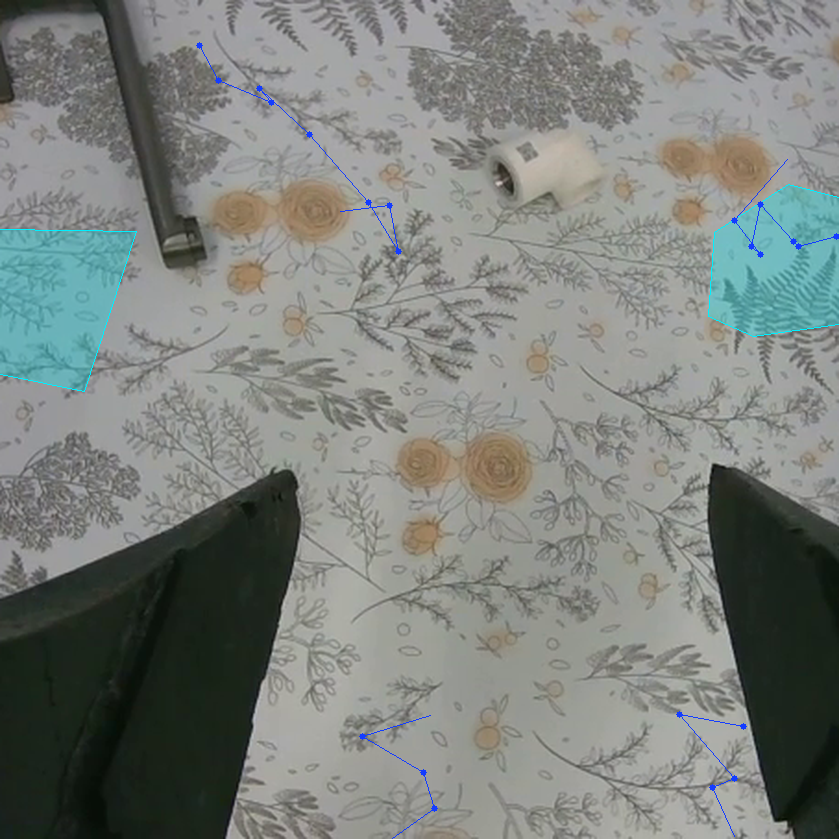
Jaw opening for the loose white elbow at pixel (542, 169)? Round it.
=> My estimate is 4 centimeters.
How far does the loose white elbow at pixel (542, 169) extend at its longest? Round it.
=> About 6 centimeters.
